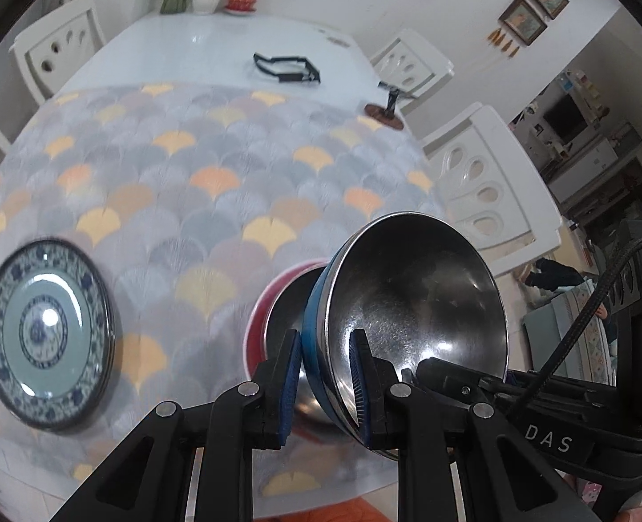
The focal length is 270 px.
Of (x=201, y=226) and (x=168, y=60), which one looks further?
(x=168, y=60)

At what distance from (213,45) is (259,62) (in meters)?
0.147

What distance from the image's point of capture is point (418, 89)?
0.612m

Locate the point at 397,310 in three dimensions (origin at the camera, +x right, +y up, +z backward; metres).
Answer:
(0.050, -0.032, -0.171)

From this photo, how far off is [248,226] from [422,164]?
13.55 inches

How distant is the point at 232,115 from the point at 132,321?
0.304 m

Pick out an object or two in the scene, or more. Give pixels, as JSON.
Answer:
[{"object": "plate", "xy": [46, 341]}, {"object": "red bowl", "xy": [260, 321]}]

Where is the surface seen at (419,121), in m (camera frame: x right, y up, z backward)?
(0.517, 0.739, -1.242)

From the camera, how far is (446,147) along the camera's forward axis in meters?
0.532

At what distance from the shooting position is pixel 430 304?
16.9 cm

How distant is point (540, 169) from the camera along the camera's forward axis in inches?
133.15

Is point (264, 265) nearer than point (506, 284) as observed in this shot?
Yes

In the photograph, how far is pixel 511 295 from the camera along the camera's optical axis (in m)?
1.655

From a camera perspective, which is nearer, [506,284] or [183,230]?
[183,230]

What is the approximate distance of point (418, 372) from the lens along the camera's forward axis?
144mm

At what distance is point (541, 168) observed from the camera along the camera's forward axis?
3.371 metres

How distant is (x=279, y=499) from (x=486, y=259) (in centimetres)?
49.0

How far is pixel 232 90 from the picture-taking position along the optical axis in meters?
0.368
